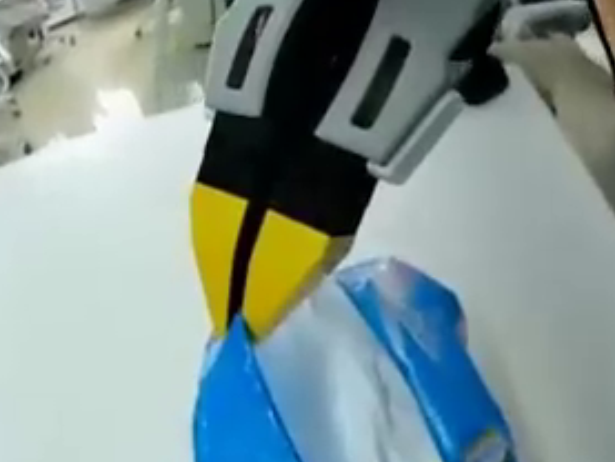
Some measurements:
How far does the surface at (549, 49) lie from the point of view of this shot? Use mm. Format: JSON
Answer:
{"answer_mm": 898}
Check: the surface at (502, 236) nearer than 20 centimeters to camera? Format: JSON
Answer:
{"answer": false}
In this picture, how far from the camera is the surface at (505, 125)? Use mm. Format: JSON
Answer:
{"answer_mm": 450}
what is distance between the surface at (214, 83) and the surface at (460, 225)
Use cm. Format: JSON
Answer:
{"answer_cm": 27.9}
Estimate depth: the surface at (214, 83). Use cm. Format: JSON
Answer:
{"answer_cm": 13.8}
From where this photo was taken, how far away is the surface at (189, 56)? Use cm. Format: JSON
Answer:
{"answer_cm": 254.2}
